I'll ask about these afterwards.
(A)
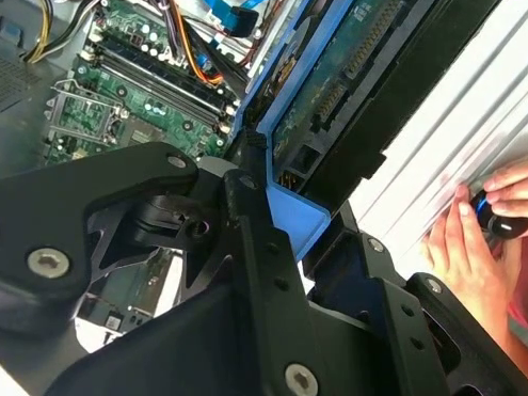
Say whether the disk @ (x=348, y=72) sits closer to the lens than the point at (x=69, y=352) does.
No.
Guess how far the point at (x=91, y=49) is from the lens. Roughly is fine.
402mm.
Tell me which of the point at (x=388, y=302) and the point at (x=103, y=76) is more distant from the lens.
The point at (x=103, y=76).
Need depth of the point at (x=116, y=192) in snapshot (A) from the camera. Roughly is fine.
88mm.
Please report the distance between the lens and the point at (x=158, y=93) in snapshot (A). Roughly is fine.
429mm.
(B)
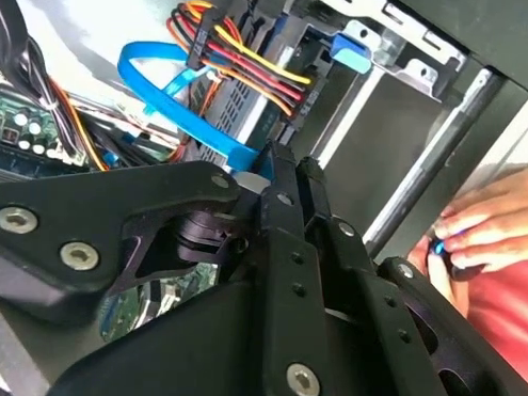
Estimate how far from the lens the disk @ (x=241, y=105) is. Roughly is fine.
211mm.
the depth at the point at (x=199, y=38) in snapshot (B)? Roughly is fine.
166mm.
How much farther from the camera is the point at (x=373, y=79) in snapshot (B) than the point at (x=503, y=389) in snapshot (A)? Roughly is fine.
98mm.
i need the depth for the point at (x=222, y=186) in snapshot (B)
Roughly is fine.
112mm.
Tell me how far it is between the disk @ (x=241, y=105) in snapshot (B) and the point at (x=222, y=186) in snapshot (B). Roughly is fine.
108mm.
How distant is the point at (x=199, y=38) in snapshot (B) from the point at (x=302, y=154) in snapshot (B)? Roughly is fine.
69mm.
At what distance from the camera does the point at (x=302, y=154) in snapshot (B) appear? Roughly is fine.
199mm.
